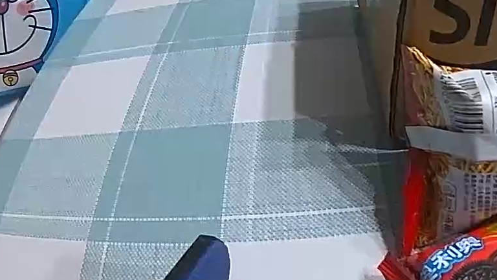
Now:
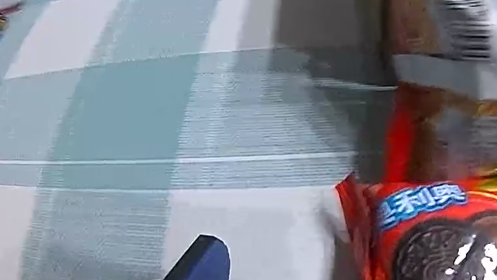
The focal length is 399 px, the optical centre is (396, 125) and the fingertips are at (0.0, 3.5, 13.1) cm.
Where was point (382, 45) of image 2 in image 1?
[392, 116]
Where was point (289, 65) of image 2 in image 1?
[311, 134]
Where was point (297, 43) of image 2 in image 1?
[316, 113]
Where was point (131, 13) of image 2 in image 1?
[158, 83]
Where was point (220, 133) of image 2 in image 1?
[258, 194]
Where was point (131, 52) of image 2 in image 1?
[164, 121]
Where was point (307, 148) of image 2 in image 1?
[335, 204]
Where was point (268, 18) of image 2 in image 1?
[288, 91]
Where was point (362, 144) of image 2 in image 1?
[381, 198]
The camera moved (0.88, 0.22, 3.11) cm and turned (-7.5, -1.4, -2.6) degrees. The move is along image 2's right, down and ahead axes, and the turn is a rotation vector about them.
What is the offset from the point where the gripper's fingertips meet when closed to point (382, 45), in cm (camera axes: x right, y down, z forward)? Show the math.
Same point in image 1: (392, 116)
Lens distortion: small
With the camera's turn undone = (392, 116) rotated by (7.5, 1.4, 2.6) degrees = (403, 63)
Shift in x = 403 - 382 = 21 px
Pixels from centre = 403 - 396 = 7 px
Depth = (focal length · move right - pixels from centre · move ahead) / shift = (399 · 0.88 - 7 · 3.11) / 21 = (351.12 - 21.77) / 21 = 329.35 / 21 = 15.7 cm
Right of the camera = (x - centre x) · depth / focal length = (382 - 396) · 15.7 / 399 = -0.6 cm
Down from the camera = (y - centre y) · depth / focal length = (45 - 125) · 15.7 / 399 = -3.1 cm
From the fingertips = (right, down, depth) - fingertips = (-0.6, -3.1, 15.7) - (0.0, 3.5, 13.1) = (-0.6, -6.6, 2.6) cm
Would closing now pinch that exact spot? no
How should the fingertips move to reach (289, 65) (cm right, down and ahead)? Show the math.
Same point in image 1: (311, 134)
Lens distortion: small
With the camera's turn undone = (311, 134) rotated by (7.5, 1.4, 2.6) degrees = (322, 78)
Shift in x = 322 - 289 = 33 px
Pixels from centre = 322 - 396 = -74 px
Depth = (focal length · move right - pixels from centre · move ahead) / shift = (399 · 0.88 - (-74) · 3.11) / 33 = (351.12 - (-230.14)) / 33 = 581.26 / 33 = 17.6 cm
Right of the camera ≈ -4.9 cm
Down from the camera ≈ -2.7 cm
From the fingertips = (right, down, depth) - fingertips = (-4.9, -2.7, 17.6) - (0.0, 3.5, 13.1) = (-4.9, -6.2, 4.5) cm
Would closing now pinch that exact spot? no
